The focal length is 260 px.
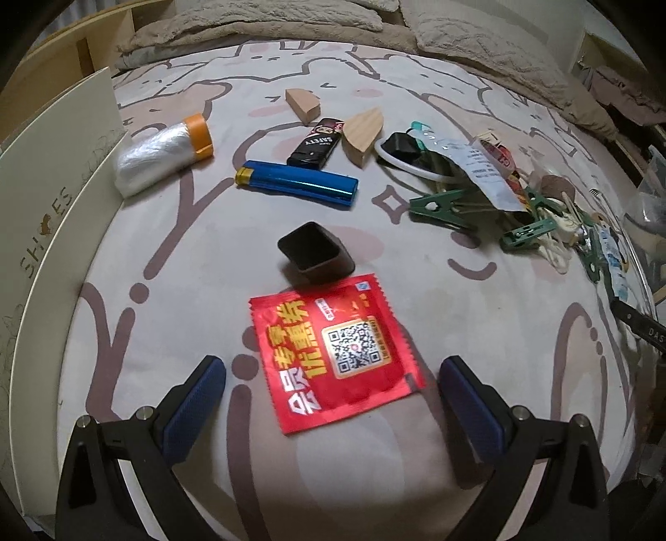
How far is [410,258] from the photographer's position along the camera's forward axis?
142mm

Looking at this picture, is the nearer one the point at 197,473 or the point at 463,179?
the point at 197,473

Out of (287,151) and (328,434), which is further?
(287,151)

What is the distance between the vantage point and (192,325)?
114 mm

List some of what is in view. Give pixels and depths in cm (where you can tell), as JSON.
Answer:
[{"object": "red foil sachet", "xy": [333, 357], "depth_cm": 10.8}, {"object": "blue lighter", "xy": [298, 183], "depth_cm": 15.5}, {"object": "black lighter", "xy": [316, 143], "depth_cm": 17.8}, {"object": "plastic-bag roll", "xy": [162, 153], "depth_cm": 14.7}, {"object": "black square cap", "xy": [314, 254], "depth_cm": 11.4}, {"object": "shoe box", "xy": [54, 199]}]

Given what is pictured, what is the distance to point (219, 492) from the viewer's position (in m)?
0.077

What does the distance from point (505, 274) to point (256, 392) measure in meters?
0.163

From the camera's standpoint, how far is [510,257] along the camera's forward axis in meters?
0.149

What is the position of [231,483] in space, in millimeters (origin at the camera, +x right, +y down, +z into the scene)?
(-43, 86, 80)

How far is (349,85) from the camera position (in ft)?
0.901

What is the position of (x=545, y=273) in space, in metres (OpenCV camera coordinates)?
(0.165, -0.009, 0.145)

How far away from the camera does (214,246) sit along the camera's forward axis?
0.137 meters

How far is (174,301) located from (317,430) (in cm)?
9.7

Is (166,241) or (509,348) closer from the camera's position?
(509,348)

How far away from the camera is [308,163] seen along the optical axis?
16.8 centimetres

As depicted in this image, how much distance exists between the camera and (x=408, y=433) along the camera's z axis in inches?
3.80

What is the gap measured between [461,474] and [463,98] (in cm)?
50.8

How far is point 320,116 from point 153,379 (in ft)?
0.875
